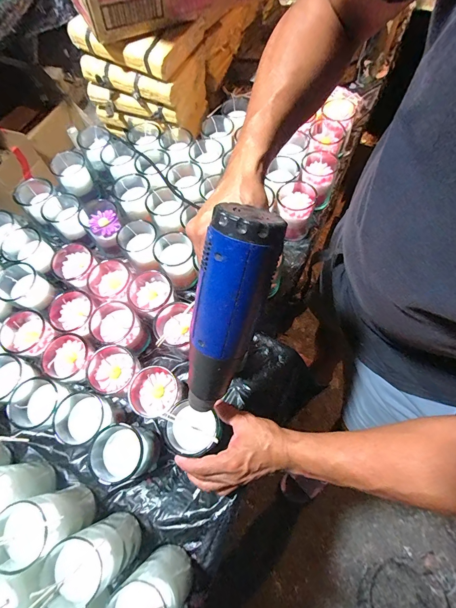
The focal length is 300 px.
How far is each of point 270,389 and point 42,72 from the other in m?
2.14

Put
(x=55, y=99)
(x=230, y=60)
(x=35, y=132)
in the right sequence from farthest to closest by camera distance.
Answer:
(x=55, y=99) > (x=35, y=132) > (x=230, y=60)

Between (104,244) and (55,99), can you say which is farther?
(55,99)

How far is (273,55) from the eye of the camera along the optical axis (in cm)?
34.3

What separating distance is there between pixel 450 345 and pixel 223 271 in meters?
0.23

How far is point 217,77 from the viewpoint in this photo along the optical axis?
29.00 inches

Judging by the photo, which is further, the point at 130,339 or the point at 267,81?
the point at 130,339

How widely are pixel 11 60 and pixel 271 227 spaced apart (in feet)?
6.32

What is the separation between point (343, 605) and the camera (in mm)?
936

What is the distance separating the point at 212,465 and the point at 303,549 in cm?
90.5

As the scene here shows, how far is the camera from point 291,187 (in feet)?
1.91

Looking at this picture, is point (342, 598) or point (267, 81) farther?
point (342, 598)

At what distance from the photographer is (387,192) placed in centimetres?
28.2

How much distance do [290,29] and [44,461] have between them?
674 mm

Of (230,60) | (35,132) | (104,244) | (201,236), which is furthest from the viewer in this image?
(35,132)

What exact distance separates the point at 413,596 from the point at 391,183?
1267 mm

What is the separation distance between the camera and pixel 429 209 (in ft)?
0.83

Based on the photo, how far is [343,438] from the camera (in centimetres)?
36.6

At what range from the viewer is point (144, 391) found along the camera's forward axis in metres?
0.45

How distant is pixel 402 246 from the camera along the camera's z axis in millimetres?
275

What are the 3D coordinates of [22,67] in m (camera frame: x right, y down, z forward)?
(-1.033, -1.188, 1.526)

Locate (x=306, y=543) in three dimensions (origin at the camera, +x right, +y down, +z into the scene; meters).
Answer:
(0.259, 0.793, 1.009)

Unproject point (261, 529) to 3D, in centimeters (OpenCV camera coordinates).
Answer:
(11.4, 77.3, 104.2)
